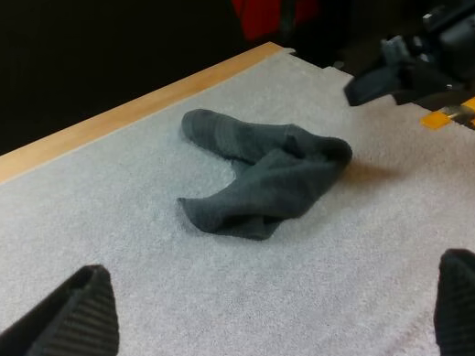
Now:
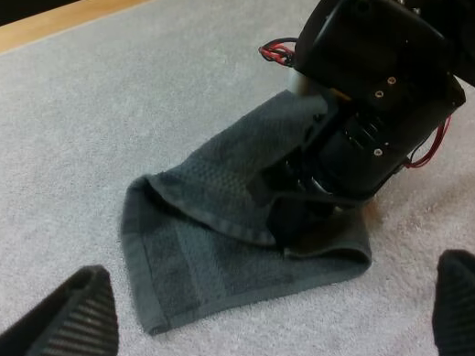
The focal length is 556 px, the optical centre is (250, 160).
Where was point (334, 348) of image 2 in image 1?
out of view
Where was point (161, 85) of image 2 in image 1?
[180, 187]
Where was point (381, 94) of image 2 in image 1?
moved
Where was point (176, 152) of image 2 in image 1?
[198, 253]
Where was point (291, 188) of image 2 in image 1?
moved
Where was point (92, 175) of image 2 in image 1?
[119, 283]
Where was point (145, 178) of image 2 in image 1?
hidden
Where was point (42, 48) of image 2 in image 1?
[67, 162]
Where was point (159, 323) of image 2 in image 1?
out of view
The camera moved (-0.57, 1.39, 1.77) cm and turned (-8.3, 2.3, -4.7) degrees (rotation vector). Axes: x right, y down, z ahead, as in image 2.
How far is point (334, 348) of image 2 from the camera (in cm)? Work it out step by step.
In image 1: out of view, so can't triangulate
Estimated depth: about 41.4 cm
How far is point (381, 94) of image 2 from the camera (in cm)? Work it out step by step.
In image 1: it moved, so can't triangulate
Estimated depth: about 32.7 cm
